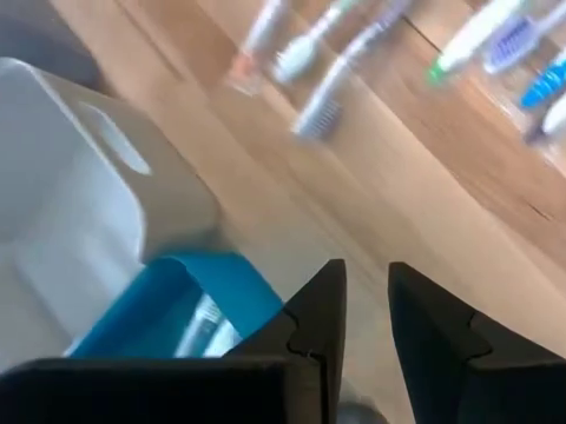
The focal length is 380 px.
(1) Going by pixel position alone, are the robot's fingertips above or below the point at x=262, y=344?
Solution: Above
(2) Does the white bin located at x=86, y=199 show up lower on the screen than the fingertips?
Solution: No
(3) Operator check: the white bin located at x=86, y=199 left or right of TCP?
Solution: Left
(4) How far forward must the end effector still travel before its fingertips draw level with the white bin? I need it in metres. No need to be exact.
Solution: 0.19 m
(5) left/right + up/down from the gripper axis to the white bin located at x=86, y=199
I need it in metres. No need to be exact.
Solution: 0.21 m to the left, 0.04 m down
